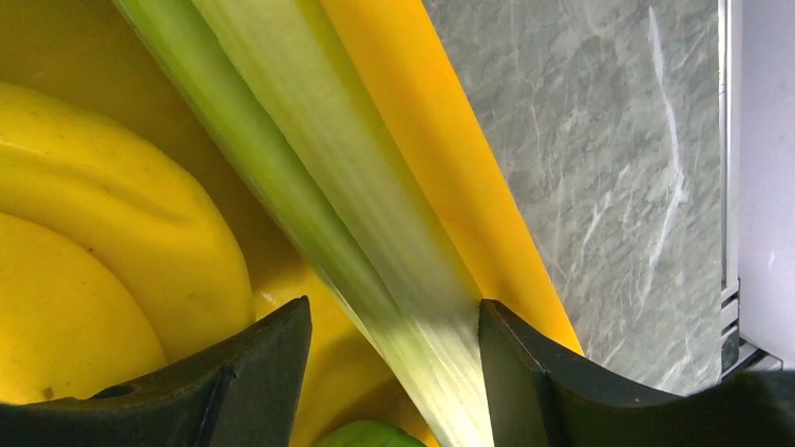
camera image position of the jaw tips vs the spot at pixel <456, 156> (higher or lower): Lower.
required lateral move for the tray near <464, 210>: Right.
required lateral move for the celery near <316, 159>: Left.
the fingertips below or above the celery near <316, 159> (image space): Below.
